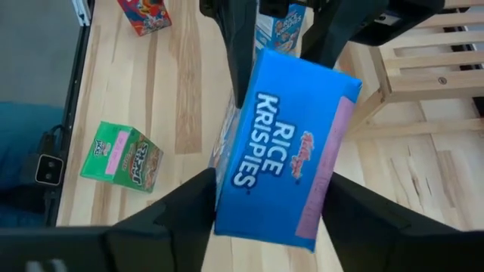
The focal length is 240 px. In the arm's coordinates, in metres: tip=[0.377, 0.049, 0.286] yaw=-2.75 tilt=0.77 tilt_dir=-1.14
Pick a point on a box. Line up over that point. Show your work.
Box: at (283, 147)
Where the gripper would land: (268, 179)
Error right in the image ≈ 0.005 m
Error up in the image ≈ 0.004 m
Image right, in the arm's axes = (cos(yaw), sin(yaw)) = (cos(-2.75), sin(-2.75)) = (-0.924, -0.382)
Image up, in the arm's axes = (-sin(yaw), cos(yaw)) = (0.382, -0.924)
Move = error right * image right + error up * image up = 0.005 * (-0.924, -0.382) + 0.004 * (0.382, -0.924) = (-0.003, -0.006) m
Goal = tip + move = (0.377, 0.049) + (-0.003, -0.006) = (0.374, 0.043) m
Distance to move = sqrt((-0.003)^2 + (-0.006)^2) = 0.007 m
Lined up before moving (within 0.02 m)? 0.007 < 0.02, so yes
